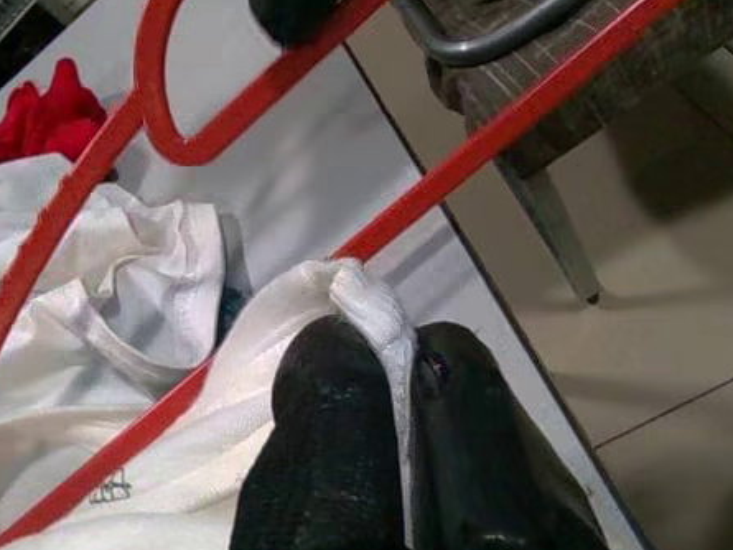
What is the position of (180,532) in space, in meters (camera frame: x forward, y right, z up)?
(0.112, -0.032, -0.045)

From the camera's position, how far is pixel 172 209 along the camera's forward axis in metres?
0.25

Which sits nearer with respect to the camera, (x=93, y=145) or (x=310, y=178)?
(x=93, y=145)

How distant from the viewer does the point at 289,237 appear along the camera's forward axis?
0.23m

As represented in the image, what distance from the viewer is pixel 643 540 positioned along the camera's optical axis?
0.443 ft

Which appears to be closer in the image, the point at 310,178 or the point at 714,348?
the point at 310,178

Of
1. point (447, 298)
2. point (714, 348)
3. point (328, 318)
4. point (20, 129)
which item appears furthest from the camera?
point (714, 348)

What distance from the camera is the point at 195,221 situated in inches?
9.58

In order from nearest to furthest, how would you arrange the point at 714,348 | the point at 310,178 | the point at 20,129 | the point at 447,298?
the point at 447,298
the point at 310,178
the point at 20,129
the point at 714,348

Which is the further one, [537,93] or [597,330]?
[597,330]

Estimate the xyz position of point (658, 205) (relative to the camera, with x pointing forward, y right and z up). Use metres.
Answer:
(0.989, 0.422, 0.101)

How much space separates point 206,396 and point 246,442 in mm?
25

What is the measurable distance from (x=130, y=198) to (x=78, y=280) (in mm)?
50

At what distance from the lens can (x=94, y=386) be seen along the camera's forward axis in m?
0.20

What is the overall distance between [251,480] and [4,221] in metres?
0.23

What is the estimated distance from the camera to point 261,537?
60 millimetres

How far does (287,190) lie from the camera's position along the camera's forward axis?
0.25 m

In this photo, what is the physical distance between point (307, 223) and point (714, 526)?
790mm

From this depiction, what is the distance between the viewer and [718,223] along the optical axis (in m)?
0.94

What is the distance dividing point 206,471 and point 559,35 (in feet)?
2.07

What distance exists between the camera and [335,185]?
0.23 meters

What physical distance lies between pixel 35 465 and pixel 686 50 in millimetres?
665

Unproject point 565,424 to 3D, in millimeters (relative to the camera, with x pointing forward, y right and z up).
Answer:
(152, 45, -34)
